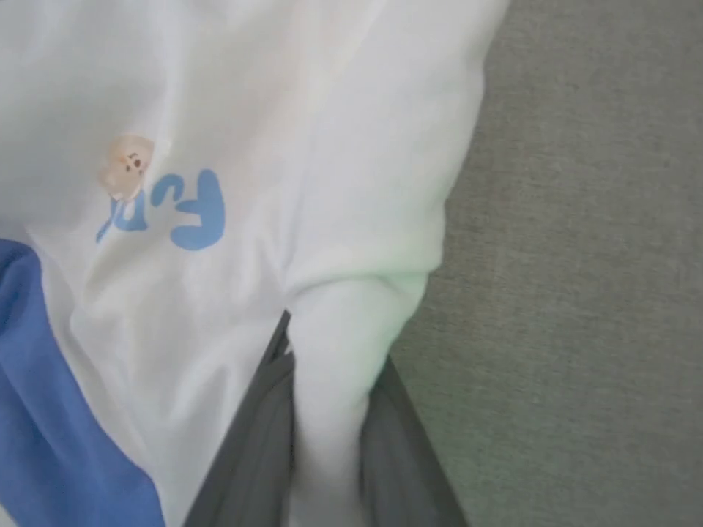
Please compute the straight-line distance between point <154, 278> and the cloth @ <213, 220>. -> 1.1 inches.
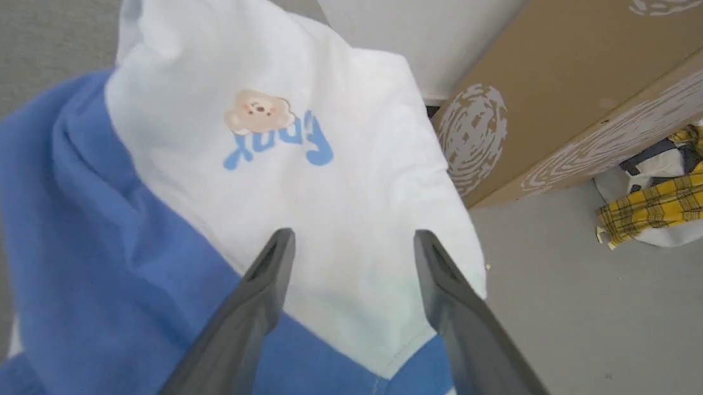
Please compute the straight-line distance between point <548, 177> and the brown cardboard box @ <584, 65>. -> 13.2 inches.
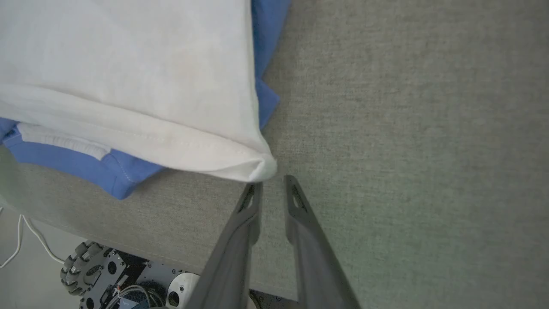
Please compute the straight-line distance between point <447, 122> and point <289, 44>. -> 3.1 inches.
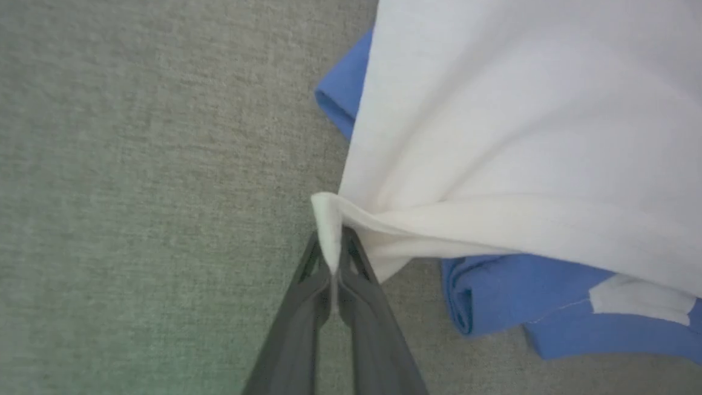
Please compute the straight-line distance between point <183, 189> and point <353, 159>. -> 2.1 inches.
